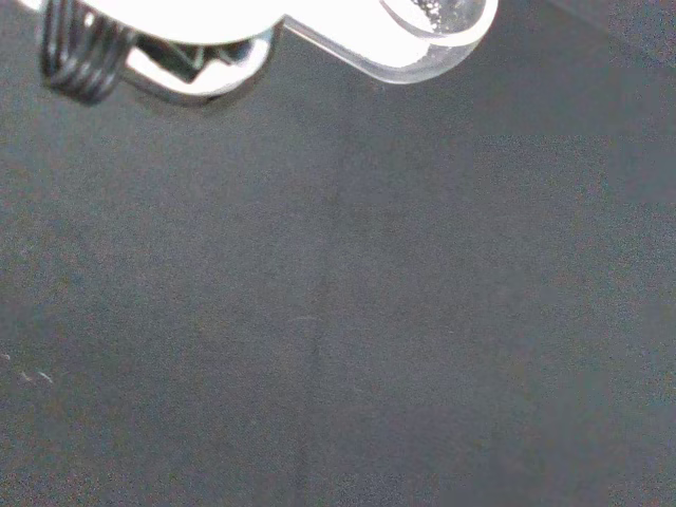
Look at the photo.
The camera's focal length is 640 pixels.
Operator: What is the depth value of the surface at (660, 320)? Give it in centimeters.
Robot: 38.2 centimeters
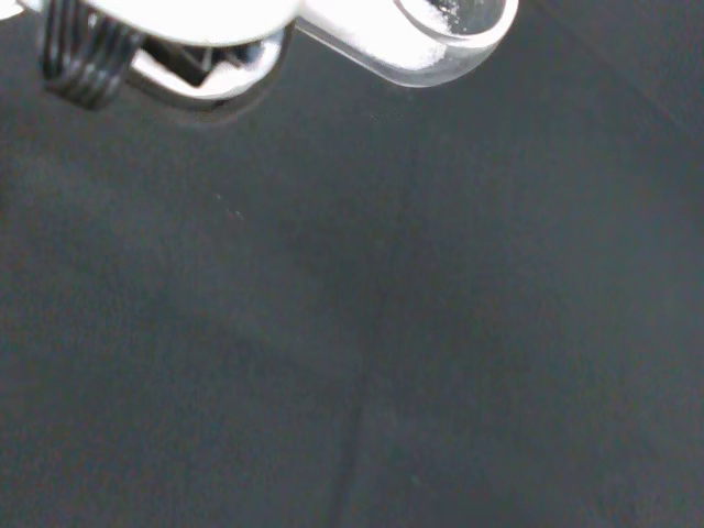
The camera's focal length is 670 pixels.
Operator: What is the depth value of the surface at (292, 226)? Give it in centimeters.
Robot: 37.2 centimeters
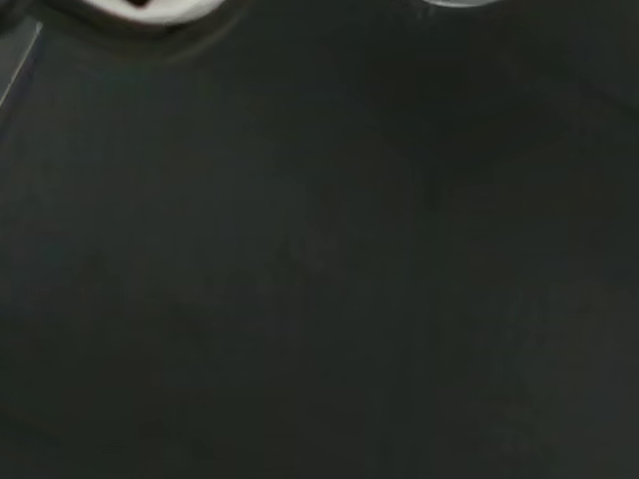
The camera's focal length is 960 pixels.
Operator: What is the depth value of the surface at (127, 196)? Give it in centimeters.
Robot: 45.1 centimeters
